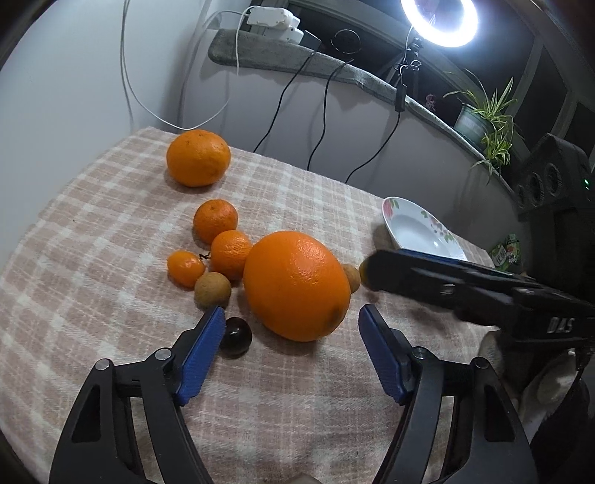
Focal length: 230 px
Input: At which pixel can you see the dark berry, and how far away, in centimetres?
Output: <235, 337>, 12.5 centimeters
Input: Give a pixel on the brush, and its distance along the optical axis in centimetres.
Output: not in the image
